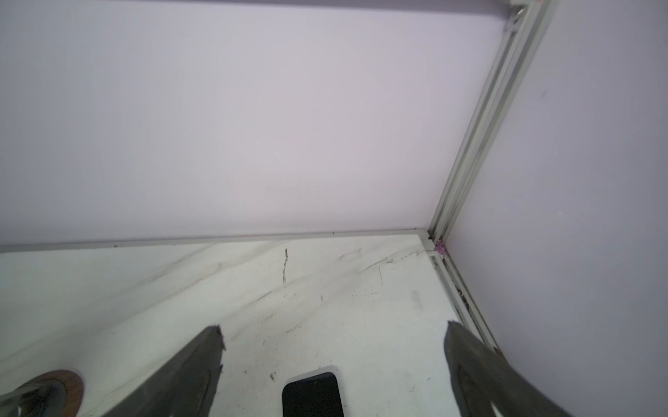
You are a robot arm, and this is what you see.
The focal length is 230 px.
the phone @ 311,397 left/right of gripper: left
the phone @ 311,397 forward offset from fingertips along the gripper's pointing direction: 9 cm
